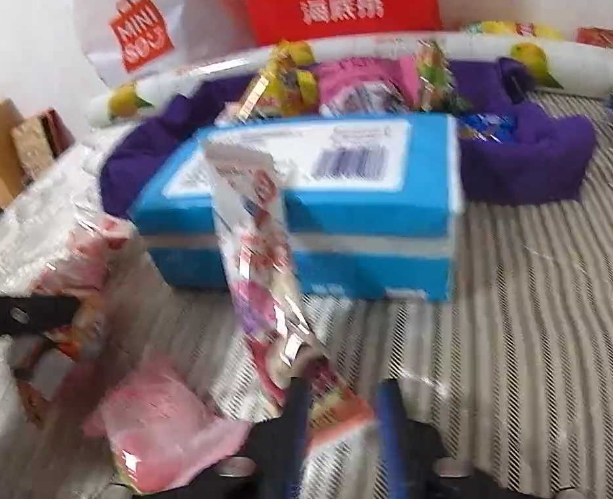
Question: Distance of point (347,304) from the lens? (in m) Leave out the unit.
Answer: 0.186

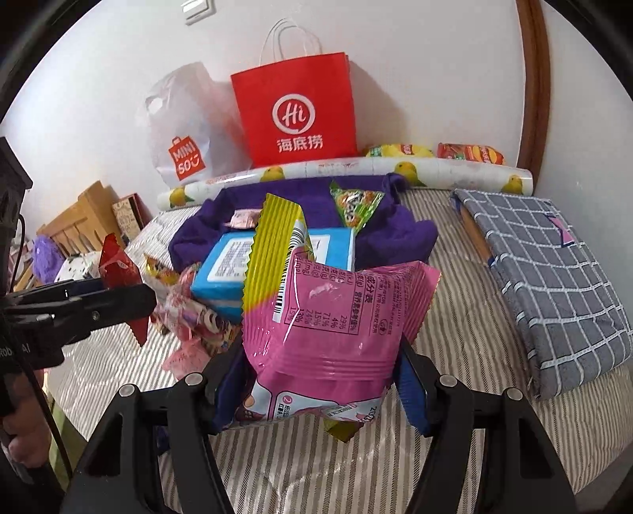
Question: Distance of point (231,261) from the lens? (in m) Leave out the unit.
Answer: 0.229

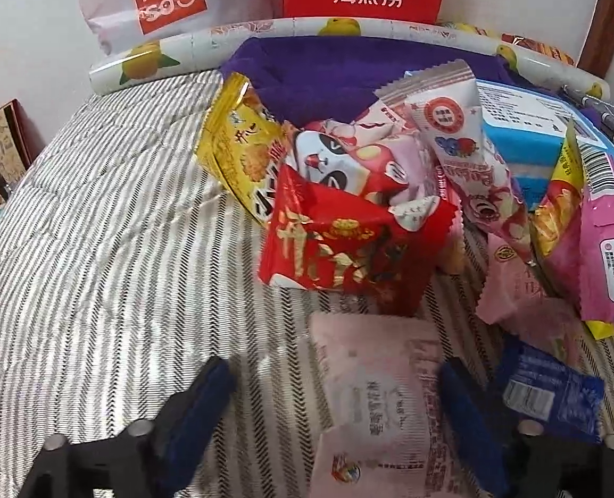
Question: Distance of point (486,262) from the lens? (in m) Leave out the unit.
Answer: 0.149

